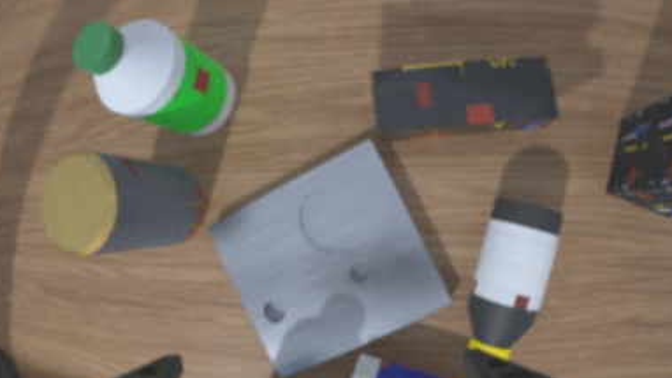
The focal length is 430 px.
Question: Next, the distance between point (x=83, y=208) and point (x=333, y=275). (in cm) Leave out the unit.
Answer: 17.4

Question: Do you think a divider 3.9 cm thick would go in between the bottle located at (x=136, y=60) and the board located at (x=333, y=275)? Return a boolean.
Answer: true

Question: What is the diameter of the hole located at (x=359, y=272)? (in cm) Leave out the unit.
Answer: 1.4

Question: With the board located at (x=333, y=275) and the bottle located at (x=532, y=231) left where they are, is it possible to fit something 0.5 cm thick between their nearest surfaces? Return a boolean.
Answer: true

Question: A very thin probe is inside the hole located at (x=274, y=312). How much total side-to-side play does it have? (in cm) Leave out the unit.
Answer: 1.7

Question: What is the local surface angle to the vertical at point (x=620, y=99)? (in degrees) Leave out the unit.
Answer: 90

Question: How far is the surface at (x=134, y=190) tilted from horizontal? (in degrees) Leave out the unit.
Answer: 90

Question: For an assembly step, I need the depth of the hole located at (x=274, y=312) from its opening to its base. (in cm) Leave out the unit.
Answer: 0.9

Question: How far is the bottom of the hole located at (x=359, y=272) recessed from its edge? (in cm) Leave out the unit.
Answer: 0.6

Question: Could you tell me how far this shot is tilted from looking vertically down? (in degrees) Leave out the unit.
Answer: 11

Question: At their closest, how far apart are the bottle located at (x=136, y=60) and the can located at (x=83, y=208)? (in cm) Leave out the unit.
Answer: 2.7

